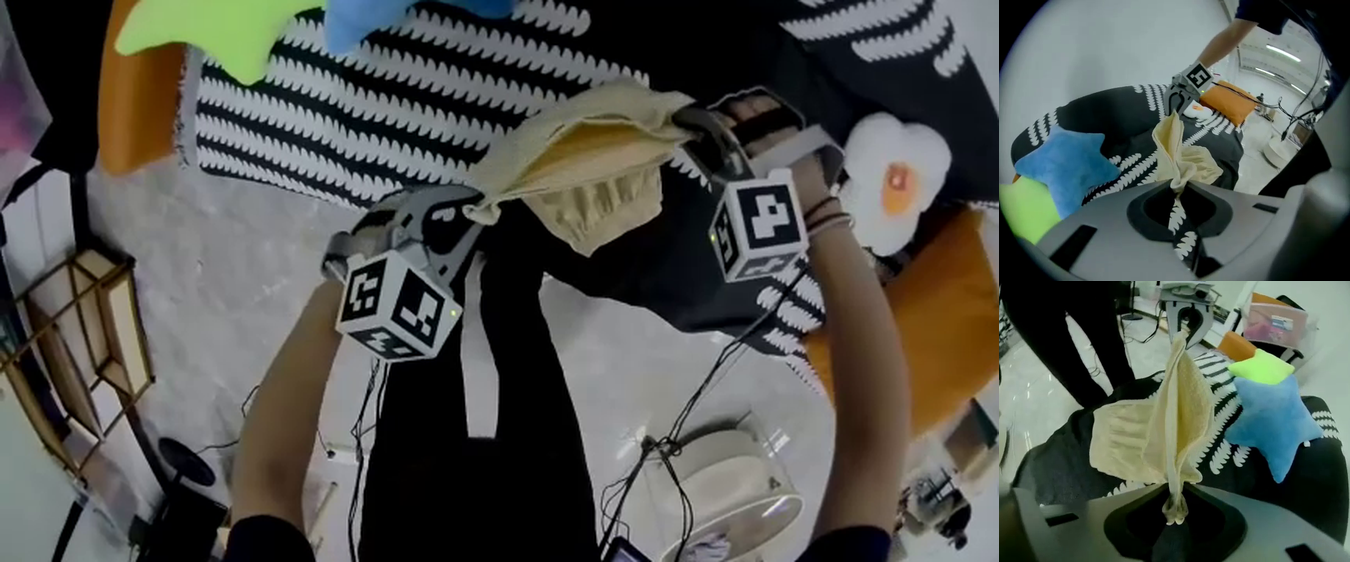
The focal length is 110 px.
### What's the camera's distance to point (x=1238, y=412)? A rough figure will do. Reply in plain English.
Estimated at 379 mm.

### What's the camera's distance to point (x=1244, y=481)? A rough figure will do. Reply in plain English.
Estimated at 268 mm.

### What's the camera's distance to point (x=1102, y=476)? A rough figure will do. Reply in plain English.
Estimated at 199 mm.

